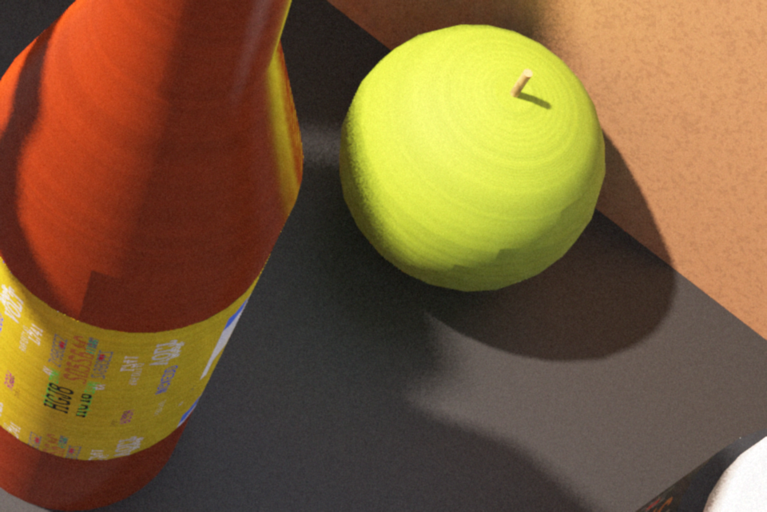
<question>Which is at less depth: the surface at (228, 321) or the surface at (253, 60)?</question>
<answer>The surface at (253, 60)</answer>
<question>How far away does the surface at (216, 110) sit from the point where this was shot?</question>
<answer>Approx. 25.8 cm</answer>
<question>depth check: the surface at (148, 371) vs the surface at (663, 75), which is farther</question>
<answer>The surface at (663, 75)</answer>
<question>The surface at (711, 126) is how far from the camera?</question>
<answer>Approx. 43.6 cm</answer>
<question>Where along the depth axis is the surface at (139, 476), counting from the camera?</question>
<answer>Approx. 39.3 cm</answer>
